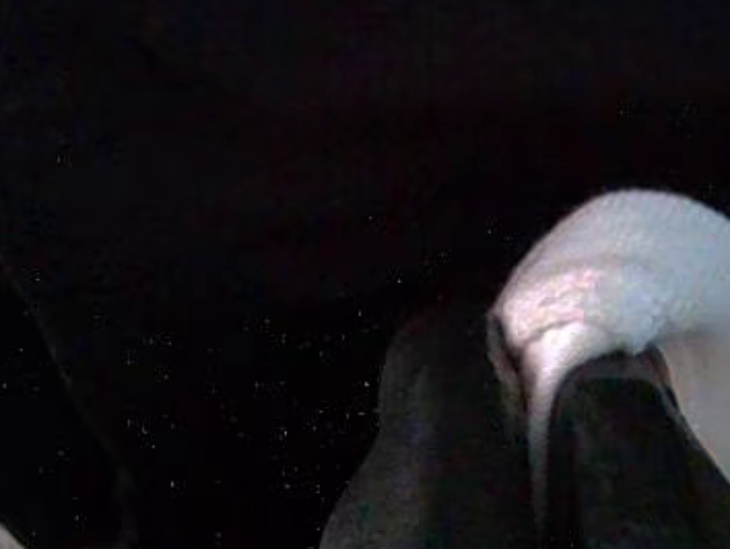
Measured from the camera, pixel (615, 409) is 6.5 centimetres away.
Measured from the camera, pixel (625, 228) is 8.5 centimetres away.
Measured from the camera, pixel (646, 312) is 7.6 centimetres away.
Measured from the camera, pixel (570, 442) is 6.5 centimetres away.
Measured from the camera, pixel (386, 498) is 6.2 centimetres away.
